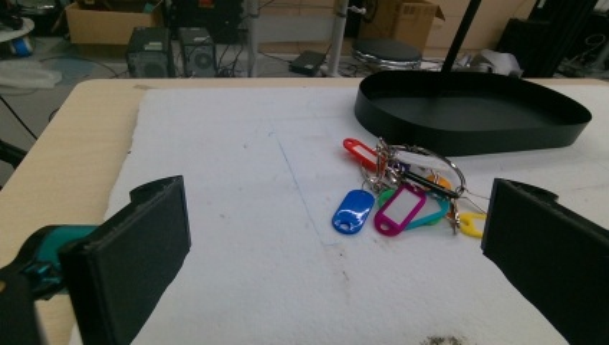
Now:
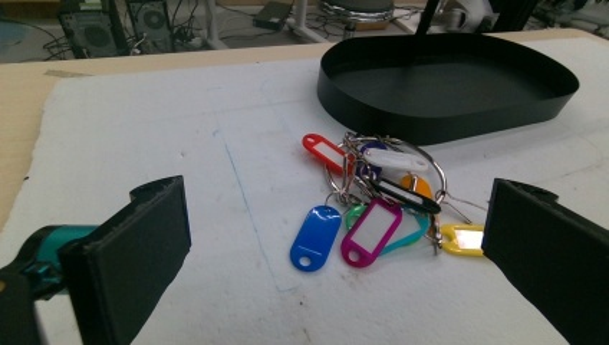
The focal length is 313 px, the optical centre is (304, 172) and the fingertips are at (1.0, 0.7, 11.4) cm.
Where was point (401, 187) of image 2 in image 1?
[426, 180]
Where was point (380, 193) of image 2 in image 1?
[408, 180]
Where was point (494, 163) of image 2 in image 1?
[510, 174]
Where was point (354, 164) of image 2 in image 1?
[385, 162]
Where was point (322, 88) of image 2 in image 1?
[359, 106]
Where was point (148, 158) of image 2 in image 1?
[219, 147]
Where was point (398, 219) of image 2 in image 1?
[423, 200]
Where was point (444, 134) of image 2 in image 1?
[465, 148]
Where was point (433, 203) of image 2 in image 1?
[453, 192]
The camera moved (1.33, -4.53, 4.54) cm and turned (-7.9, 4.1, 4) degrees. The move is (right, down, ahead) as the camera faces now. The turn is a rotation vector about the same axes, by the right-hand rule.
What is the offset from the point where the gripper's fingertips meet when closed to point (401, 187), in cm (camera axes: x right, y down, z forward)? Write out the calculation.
Match in image 1: (426, 180)
Lens distortion: small
Without the rotation = (426, 180) rotated by (7.9, -4.1, -4) degrees = (400, 129)
Parallax in y = 129 - 187 = -58 px
Pixels from centre = 129 - 172 = -43 px
Depth = (focal length · move down - pixels from centre · move ahead) / parallax = (313 · (-4.53) - (-43) · 4.54) / (-58) = (-1417.89 - (-195.22)) / (-58) = -1222.67 / (-58) = 21.1 cm
Right of the camera = (x - centre x) · depth / focal length = (401 - 304) · 21.1 / 313 = 6.5 cm
Down from the camera = (y - centre y) · depth / focal length = (187 - 172) · 21.1 / 313 = 1.0 cm
From the fingertips = (right, down, depth) - fingertips = (6.5, 1.0, 21.1) - (1.0, 0.7, 11.4) = (5.5, 0.3, 9.7) cm
Between the fingers? no
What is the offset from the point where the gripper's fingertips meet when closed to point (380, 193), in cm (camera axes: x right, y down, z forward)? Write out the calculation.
Match in image 1: (408, 180)
Lens distortion: small
Without the rotation = (408, 180) rotated by (7.9, -4.1, -4) degrees = (383, 131)
Parallax in y = 131 - 193 = -62 px
Pixels from centre = 131 - 172 = -41 px
Depth = (focal length · move down - pixels from centre · move ahead) / parallax = (313 · (-4.53) - (-41) · 4.54) / (-62) = (-1417.89 - (-186.14)) / (-62) = -1231.75 / (-62) = 19.9 cm
Right of the camera = (x - centre x) · depth / focal length = (380 - 304) · 19.9 / 313 = 4.8 cm
Down from the camera = (y - centre y) · depth / focal length = (193 - 172) · 19.9 / 313 = 1.3 cm
From the fingertips = (right, down, depth) - fingertips = (4.8, 1.3, 19.9) - (1.0, 0.7, 11.4) = (3.8, 0.6, 8.5) cm
Between the fingers? no
